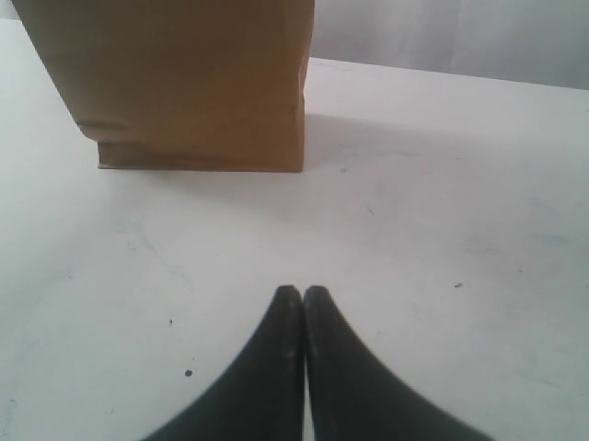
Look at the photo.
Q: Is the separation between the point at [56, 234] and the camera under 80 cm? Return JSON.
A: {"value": true}
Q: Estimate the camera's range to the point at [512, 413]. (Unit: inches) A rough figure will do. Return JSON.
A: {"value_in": 10}
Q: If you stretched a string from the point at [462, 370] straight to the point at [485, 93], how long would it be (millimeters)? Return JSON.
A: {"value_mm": 452}
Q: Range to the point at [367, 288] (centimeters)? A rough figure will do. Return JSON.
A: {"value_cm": 34}
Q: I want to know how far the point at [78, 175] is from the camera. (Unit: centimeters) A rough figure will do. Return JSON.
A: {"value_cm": 47}
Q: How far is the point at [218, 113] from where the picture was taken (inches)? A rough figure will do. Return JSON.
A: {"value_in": 17}
